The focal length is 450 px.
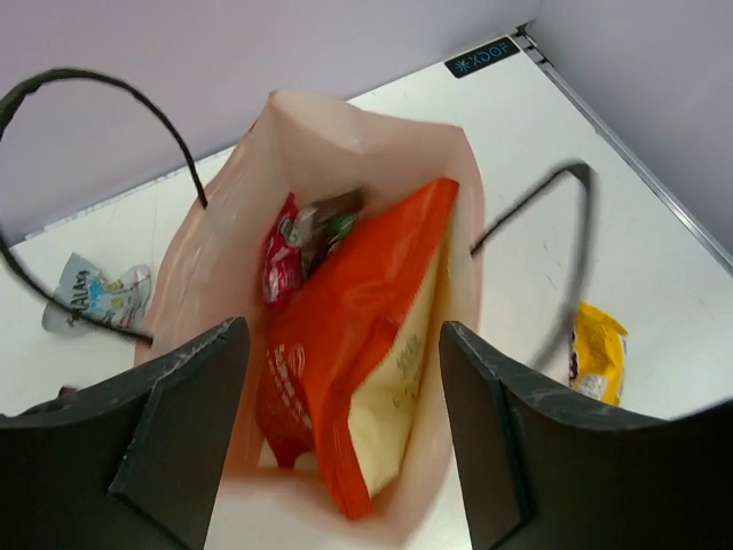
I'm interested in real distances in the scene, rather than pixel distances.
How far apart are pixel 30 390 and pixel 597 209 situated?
0.650 meters

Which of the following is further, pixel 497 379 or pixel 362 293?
pixel 362 293

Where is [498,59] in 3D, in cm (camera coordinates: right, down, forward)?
(19.5, -30.5, 61.7)

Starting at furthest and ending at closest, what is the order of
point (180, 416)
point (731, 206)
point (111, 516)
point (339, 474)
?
point (731, 206) → point (339, 474) → point (180, 416) → point (111, 516)

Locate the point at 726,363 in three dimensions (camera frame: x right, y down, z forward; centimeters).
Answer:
(39.3, 9.0, 47.4)

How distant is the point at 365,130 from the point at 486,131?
1.215 ft

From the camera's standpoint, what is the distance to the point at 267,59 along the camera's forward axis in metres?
0.472

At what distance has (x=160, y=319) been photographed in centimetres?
23.7

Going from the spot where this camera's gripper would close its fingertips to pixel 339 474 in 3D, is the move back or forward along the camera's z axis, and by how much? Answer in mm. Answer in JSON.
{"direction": "forward", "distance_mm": 66}

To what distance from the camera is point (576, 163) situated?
1.824ft

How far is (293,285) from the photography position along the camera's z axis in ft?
1.083

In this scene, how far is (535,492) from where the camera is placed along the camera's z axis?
0.068 meters

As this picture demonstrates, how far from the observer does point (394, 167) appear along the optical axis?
267 millimetres

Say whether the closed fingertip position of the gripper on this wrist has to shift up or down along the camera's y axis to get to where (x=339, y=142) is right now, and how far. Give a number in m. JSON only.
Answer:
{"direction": "up", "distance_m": 0.097}

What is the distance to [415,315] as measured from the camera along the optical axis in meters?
0.243

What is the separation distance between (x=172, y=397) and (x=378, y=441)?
0.546 feet

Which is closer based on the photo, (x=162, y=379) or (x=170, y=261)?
(x=162, y=379)

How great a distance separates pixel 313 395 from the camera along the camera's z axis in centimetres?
22.3

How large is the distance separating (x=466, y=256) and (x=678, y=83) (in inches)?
18.64

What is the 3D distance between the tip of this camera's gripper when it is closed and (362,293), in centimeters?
9.4

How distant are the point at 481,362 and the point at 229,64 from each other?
453mm

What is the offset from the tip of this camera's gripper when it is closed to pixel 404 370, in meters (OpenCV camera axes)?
(0.031, 0.034, 0.099)

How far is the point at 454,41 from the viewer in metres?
0.599

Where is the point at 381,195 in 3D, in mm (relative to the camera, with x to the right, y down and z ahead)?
(15, -53, 286)

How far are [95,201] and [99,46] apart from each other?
20.3 centimetres

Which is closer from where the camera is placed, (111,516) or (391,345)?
(111,516)

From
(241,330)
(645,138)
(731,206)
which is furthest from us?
(645,138)
